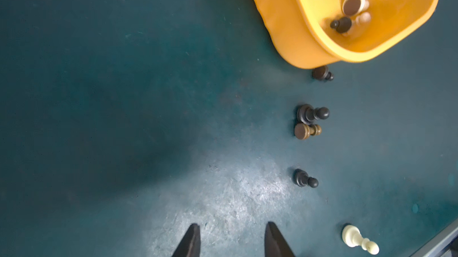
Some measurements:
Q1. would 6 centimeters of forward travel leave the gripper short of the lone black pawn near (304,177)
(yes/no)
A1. Yes

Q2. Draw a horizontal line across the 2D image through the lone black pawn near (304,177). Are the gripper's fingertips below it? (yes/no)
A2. Yes

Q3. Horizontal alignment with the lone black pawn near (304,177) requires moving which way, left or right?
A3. right

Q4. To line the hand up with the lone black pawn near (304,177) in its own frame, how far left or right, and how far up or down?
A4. 7.3 centimeters to the right, then 3.8 centimeters down

